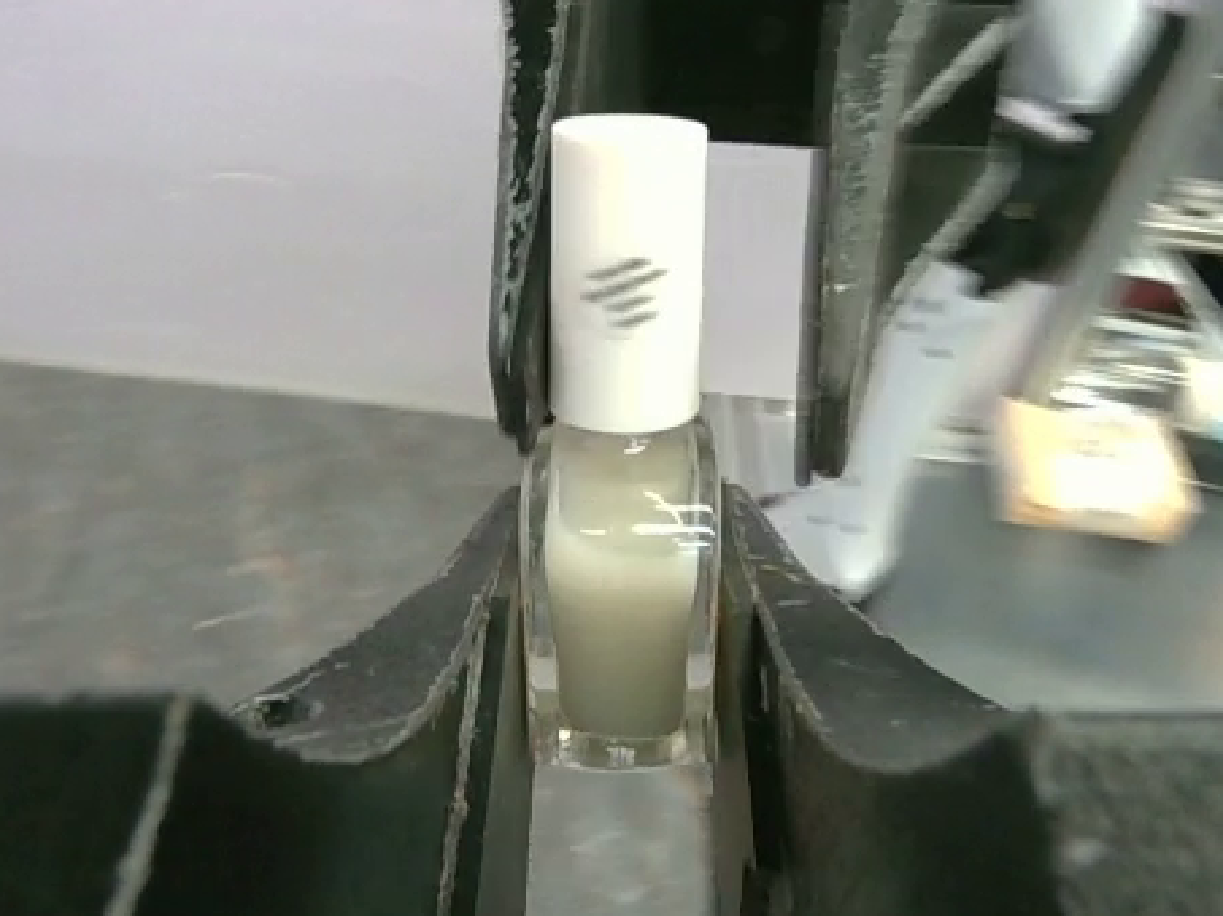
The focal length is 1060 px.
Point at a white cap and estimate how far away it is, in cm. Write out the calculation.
Pixel: (627, 171)
Edge pixels: (629, 114), (629, 433)
Apparent size = 433 − 114 = 319 px
True size ≈ 3.2 cm
Distance = focal length × true size ÷ apparent size = 1060 × 3.2 ÷ 319 = 10.6 cm
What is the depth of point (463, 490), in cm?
80.9
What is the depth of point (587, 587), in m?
0.106
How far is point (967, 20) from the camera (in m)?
0.150
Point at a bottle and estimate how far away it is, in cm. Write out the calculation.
Pixel: (619, 487)
Edge pixels: (619, 114), (619, 766)
Apparent size = 766 − 114 = 652 px
True size ≈ 6.7 cm
Distance = focal length × true size ÷ apparent size = 1060 × 6.7 ÷ 652 = 10.9 cm
